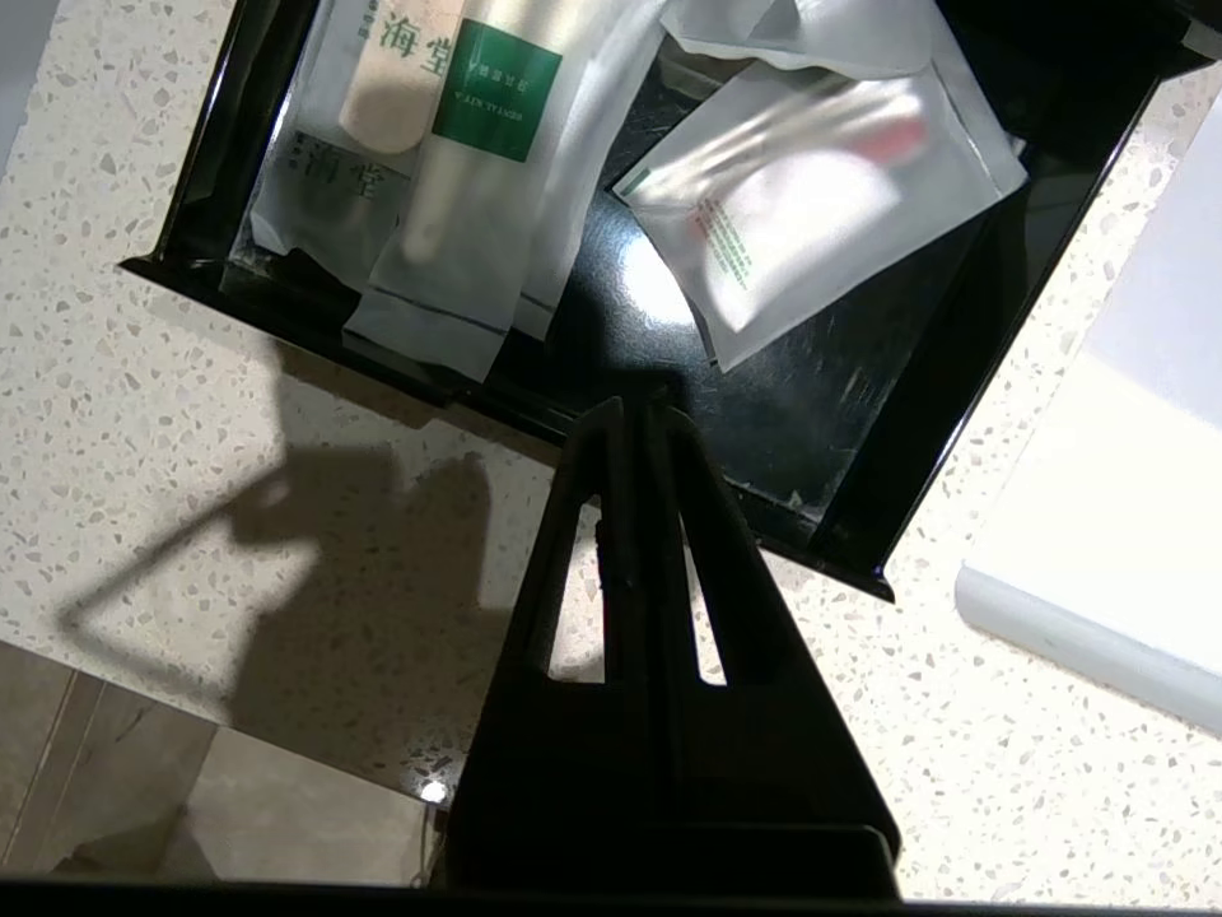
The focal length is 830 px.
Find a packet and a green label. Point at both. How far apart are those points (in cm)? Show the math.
Packet: pixel (820, 170), depth ≈ 22.3 cm
Green label: pixel (503, 68), depth ≈ 20.7 cm
Gap across the image ≈ 8.7 cm
Depth gap = 22.3 − 20.7 = 1.6 cm
Total distance = √(gap across the image² + depth gap²) = √(8.7² + 1.6²) = 8.8 cm
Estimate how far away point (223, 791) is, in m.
1.23
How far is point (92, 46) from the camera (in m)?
0.23
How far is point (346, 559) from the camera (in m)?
0.26
